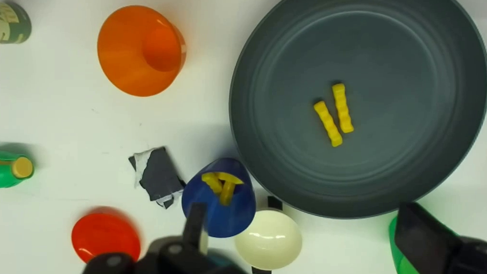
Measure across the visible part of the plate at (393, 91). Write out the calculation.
Actual size ≈ 24.9 cm
Edge pixels: (229, 107), (486, 107)
Size in the image = 486 - 229 = 257 px
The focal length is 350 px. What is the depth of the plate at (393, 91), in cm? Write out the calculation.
Depth = focal length · actual size / size in the image = 350 · 24.9 / 257 = 33.9 cm
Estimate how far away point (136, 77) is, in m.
0.359
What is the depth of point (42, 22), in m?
0.393
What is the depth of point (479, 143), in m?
0.382
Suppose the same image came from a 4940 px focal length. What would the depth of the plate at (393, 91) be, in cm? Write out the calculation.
Depth = focal length · actual size / size in the image = 4940 · 24.9 / 257 = 478.6 cm
